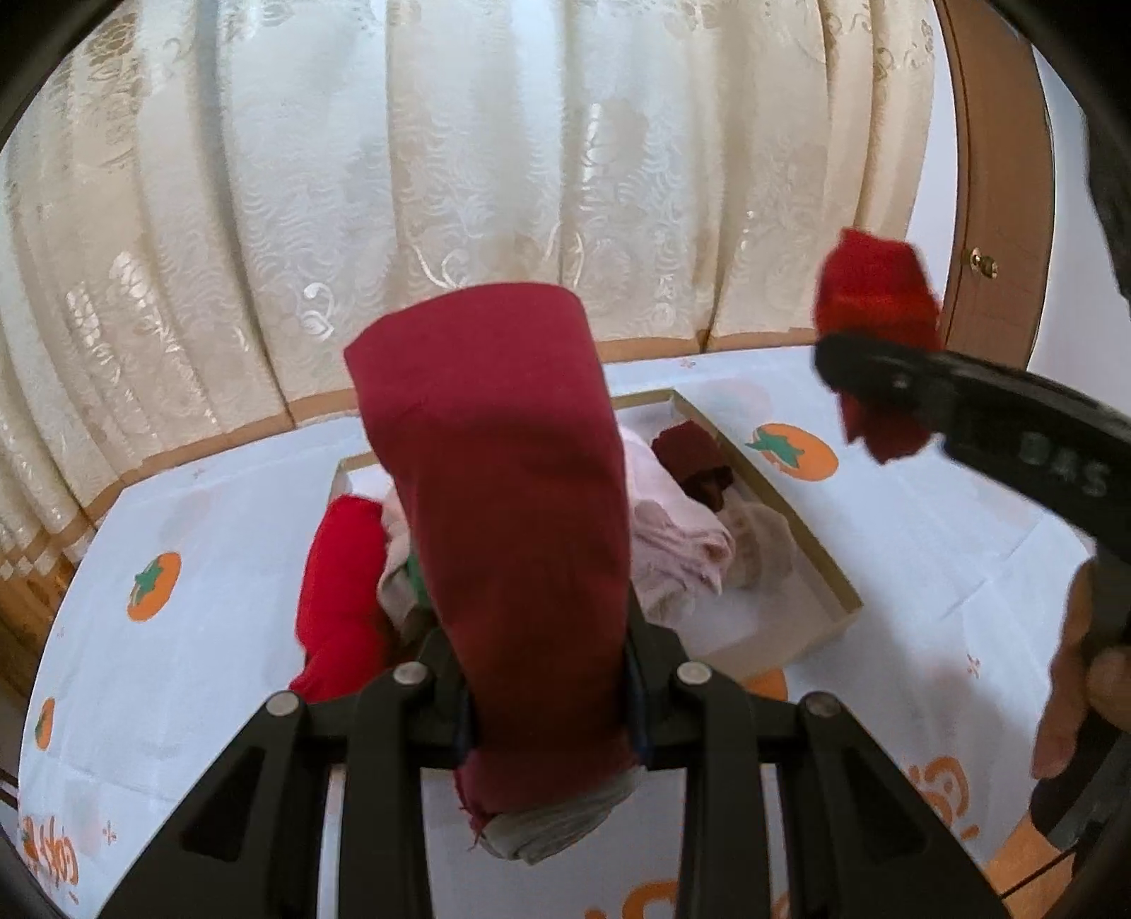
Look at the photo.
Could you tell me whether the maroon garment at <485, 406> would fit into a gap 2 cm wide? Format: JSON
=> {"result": false}
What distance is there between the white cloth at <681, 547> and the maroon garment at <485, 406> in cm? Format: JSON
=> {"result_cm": 14.4}
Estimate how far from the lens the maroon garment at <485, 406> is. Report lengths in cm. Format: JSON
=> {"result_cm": 8.3}
